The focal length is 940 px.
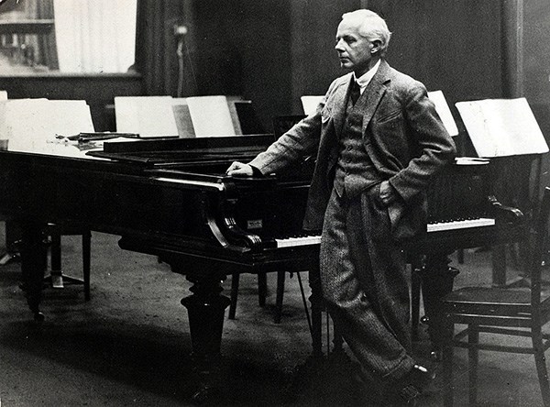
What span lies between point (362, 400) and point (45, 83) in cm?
579

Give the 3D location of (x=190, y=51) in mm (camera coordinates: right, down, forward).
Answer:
(-815, -1459, 9055)

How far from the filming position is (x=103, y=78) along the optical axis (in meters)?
8.76

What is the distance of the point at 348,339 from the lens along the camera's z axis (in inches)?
131

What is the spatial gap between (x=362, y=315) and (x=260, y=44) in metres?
5.66

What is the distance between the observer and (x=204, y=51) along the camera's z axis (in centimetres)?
906

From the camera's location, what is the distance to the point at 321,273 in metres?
3.35

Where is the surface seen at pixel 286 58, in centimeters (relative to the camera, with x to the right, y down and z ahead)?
(10, -128, 830)

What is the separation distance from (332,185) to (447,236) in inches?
30.0

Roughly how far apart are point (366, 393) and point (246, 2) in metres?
5.73

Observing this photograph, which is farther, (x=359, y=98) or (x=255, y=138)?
(x=255, y=138)

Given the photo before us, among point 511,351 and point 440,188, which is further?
point 440,188

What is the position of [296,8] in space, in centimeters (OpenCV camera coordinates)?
(18, -167, 807)

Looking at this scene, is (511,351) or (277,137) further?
(277,137)

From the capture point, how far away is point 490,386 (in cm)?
393

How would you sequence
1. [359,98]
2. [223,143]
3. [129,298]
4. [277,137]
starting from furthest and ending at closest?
[129,298] > [223,143] > [277,137] > [359,98]

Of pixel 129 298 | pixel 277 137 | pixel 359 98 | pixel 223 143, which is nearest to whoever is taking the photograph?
pixel 359 98

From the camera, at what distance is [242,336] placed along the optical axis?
4.87 m

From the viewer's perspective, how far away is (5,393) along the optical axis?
3924 millimetres

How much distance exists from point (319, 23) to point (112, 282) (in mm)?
2958

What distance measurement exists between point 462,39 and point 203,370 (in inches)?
162

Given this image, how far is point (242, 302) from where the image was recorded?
5664 millimetres

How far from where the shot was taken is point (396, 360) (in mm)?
3254
